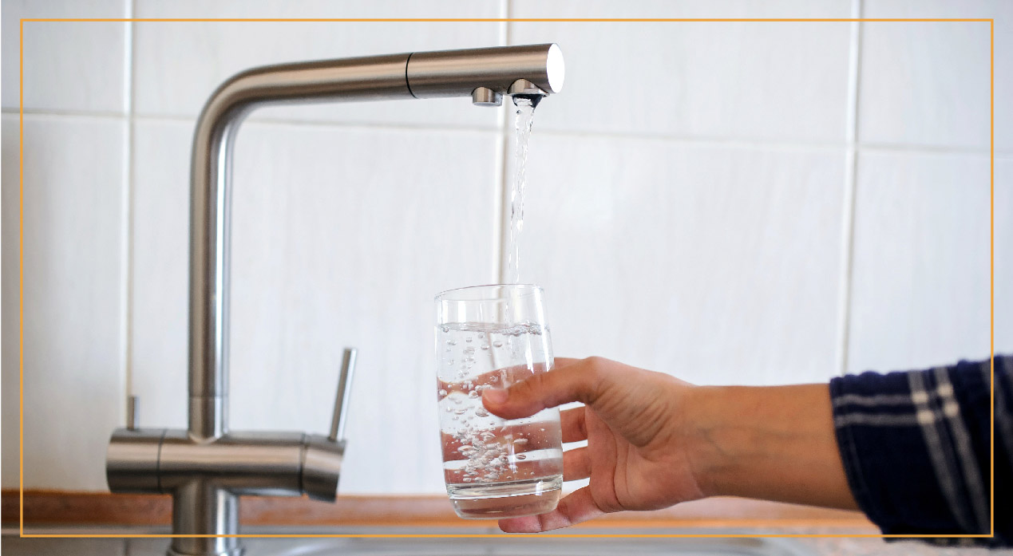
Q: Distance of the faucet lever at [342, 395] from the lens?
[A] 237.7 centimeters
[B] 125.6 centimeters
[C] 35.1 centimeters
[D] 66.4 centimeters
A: D
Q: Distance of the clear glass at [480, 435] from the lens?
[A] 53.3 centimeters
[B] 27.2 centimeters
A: A
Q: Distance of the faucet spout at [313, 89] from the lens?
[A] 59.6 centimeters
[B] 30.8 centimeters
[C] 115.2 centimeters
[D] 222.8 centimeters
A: A
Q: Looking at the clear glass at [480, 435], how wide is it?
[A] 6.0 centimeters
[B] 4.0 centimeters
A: A
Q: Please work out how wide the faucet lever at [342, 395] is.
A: 0.8 centimeters.
